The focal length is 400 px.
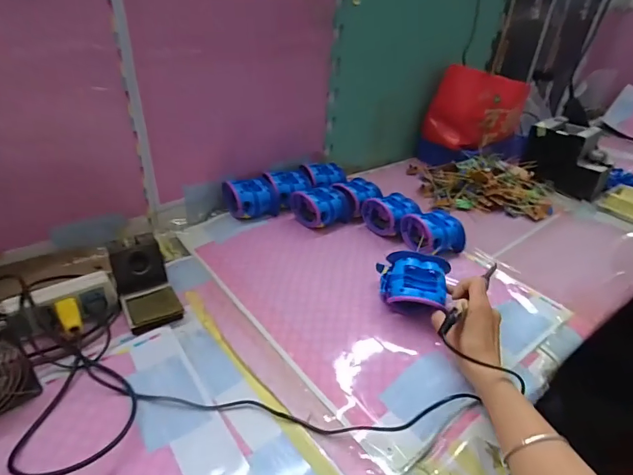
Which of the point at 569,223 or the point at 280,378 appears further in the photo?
the point at 569,223

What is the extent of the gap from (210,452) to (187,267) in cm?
32.4

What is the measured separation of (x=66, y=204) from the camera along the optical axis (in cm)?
63.6

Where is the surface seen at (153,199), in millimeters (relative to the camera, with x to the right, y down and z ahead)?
(-286, -68, 710)

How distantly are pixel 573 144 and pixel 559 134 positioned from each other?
0.133 ft

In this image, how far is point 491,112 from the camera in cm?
102.6

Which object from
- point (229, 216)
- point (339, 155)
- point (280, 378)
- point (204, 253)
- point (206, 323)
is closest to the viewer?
point (280, 378)

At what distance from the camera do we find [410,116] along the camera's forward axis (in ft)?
3.530

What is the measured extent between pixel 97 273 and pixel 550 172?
39.16 inches

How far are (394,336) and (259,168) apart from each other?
50.5 cm

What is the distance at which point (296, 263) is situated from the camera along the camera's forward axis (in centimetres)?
68.3

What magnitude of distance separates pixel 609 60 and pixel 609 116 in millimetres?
218

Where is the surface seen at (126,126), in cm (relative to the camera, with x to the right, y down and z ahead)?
(-29.8, -17.3, 63.2)

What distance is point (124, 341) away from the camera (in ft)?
1.747

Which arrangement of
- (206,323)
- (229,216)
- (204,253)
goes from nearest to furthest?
(206,323)
(204,253)
(229,216)

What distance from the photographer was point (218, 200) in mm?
796

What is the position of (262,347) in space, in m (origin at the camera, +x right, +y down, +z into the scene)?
(-0.072, 0.147, 0.539)

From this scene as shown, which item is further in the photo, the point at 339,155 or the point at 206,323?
the point at 339,155

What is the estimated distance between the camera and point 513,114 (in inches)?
39.78

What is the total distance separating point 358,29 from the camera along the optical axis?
2.717 feet

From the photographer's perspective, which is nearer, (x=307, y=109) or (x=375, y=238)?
(x=375, y=238)

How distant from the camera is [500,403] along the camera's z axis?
415 mm

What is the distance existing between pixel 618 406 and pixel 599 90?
1.255 m
